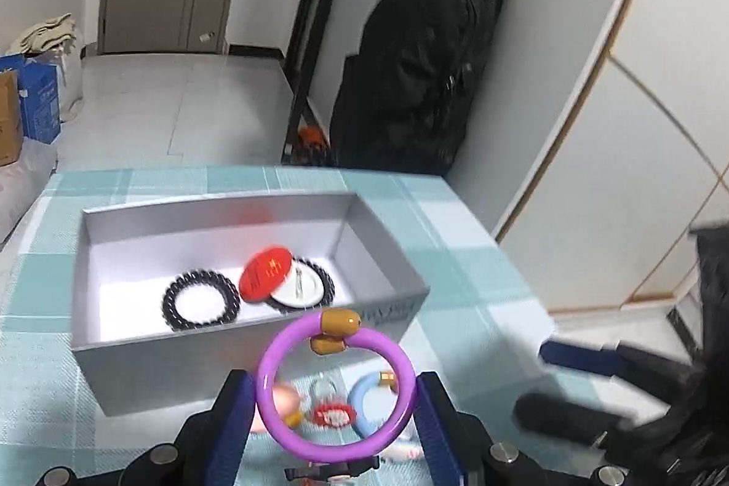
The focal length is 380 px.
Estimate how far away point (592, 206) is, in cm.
55.3
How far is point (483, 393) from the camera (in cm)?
24.1
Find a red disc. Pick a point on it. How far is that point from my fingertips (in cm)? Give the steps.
Where the fingertips would meet: at (330, 387), depth ~ 13.1 cm
Red disc: at (266, 272), depth ~ 24.2 cm
Ahead = object depth - fingertip depth = 24.2 - 13.1 = 11.1 cm
Right of the fingertips ~ -4.1 cm
Down from the fingertips ~ -4.5 cm
Distance = sqrt(ahead**2 + right**2 + down**2) = sqrt(11.1**2 + (-4.1)**2 + (-4.5)**2) = 12.7 cm
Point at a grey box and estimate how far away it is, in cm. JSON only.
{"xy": [185, 362], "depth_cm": 15.9}
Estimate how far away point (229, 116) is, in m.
1.393
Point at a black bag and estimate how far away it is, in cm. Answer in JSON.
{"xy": [419, 66], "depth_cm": 46.4}
